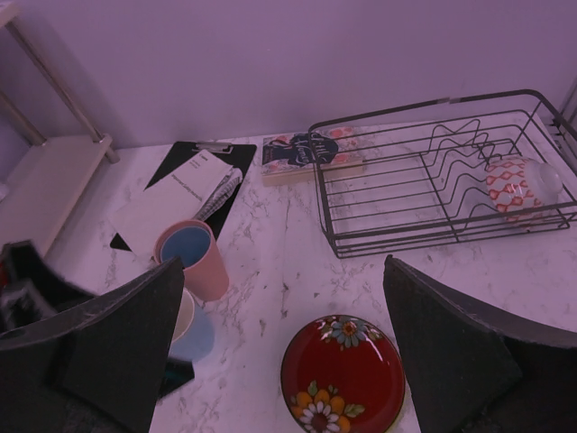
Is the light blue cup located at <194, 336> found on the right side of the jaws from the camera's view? Nope
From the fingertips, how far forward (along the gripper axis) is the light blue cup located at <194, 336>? Approximately 3.9 in
